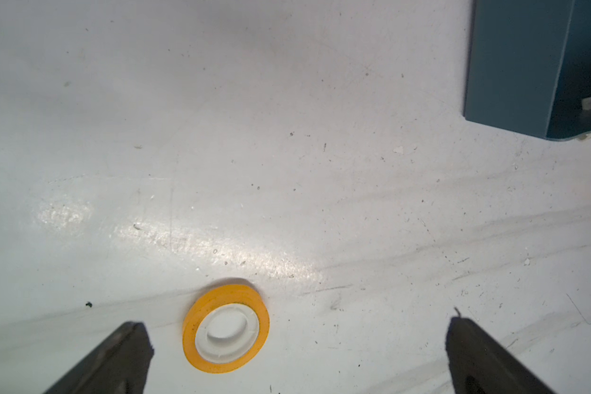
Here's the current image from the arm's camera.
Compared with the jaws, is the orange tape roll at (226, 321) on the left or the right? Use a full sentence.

In the photo, the orange tape roll at (226, 321) is found to the left of the gripper.

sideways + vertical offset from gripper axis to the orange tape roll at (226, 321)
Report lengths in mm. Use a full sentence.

The alignment correction needed for the orange tape roll at (226, 321) in the gripper's frame is 37 mm left and 98 mm down.

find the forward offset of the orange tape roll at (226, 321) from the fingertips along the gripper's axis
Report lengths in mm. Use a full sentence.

The orange tape roll at (226, 321) lies ahead of the gripper tips, along the gripper axis, by 76 mm.

